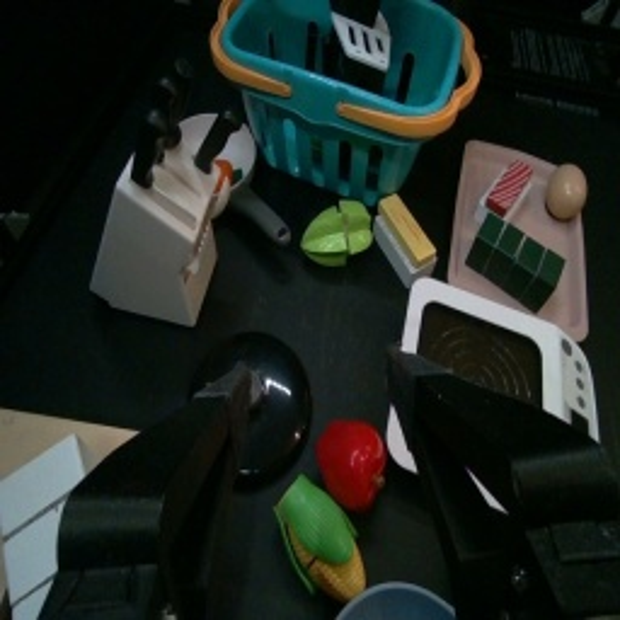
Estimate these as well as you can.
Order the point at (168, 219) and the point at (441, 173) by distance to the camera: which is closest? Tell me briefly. The point at (168, 219).
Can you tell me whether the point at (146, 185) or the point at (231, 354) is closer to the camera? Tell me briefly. The point at (146, 185) is closer.
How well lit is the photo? Dim, with dark areas
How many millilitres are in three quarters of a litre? 750 millilitres
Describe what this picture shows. Two black gripper fingers reach over a dark surface scattered with toy food and kitchen items, including a knife block, a teal basket, a toy corn cob and a pink tray.
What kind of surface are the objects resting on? A dark, black surface
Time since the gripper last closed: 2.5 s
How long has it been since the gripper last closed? 2.5 seconds
